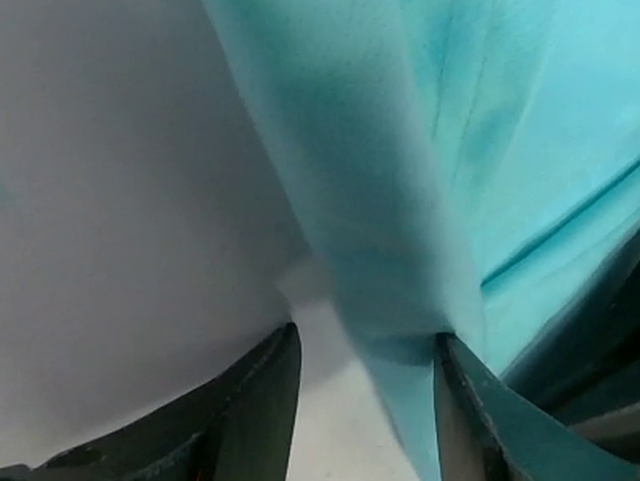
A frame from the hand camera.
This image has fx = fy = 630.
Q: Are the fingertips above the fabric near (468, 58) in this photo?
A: No.
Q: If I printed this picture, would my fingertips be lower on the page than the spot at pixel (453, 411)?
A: No.
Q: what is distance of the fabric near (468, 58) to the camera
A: 12.6 cm.
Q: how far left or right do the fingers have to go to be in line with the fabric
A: 2.1 cm right.
